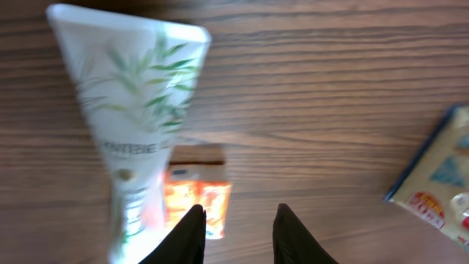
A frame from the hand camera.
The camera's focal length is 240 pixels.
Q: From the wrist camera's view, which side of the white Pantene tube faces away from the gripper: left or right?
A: left
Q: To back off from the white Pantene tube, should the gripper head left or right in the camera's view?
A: right
